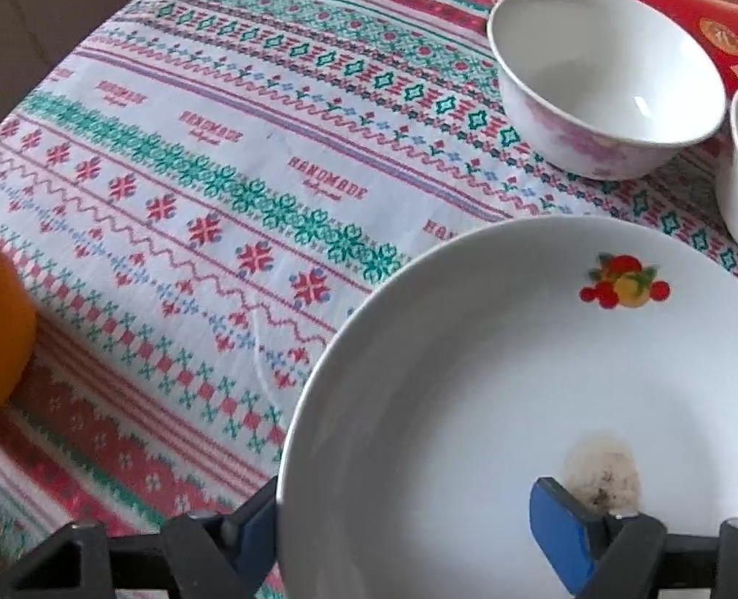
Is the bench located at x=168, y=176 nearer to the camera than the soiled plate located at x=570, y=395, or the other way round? the soiled plate
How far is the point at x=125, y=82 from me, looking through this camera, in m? 0.273m
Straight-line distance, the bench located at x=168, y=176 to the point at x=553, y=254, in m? 0.180m
